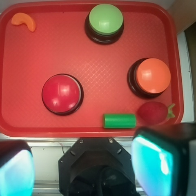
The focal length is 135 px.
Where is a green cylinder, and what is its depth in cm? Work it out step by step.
Position in the image: (119, 120)
Endpoints: (103, 121), (136, 121)
Span in pixels = 136 − 103 = 33 px
True span ≈ 6.4 cm
Depth = focal length × true span ÷ span in pixels = 135 × 6.4 ÷ 33 = 26.2 cm
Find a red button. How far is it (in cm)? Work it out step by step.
Position in the image: (61, 93)
Endpoints: (47, 80), (77, 109)
Span in pixels = √((77 − 47)² + (109 − 80)²) = 42 px
True span ≈ 8.1 cm
Depth = focal length × true span ÷ span in pixels = 135 × 8.1 ÷ 42 = 26.0 cm
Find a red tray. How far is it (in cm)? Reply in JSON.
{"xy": [34, 53], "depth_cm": 29.2}
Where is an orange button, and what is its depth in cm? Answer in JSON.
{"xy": [152, 75], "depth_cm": 25.7}
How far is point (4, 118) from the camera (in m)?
0.28
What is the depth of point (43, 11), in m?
0.30
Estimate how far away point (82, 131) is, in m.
0.27
